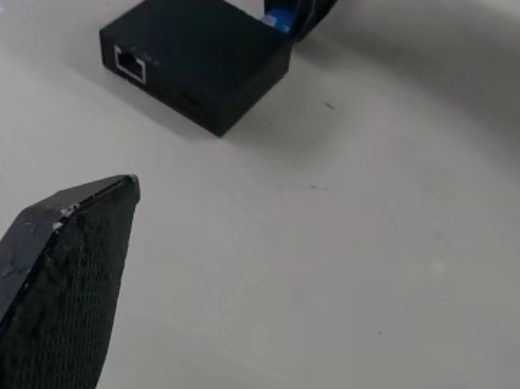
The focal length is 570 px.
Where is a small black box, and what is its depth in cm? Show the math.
Pixel: (201, 55)
Edges: (131, 11), (263, 92)
Apparent size = sqrt((263 - 131)**2 + (92 - 11)**2) = 155 px
Physical size ~ 5.7 cm
Distance from the camera = focal length * physical size / apparent size = 570 * 5.7 / 155 = 21.0 cm
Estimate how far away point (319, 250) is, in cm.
17.0
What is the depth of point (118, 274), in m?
0.092
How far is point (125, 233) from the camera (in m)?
0.096
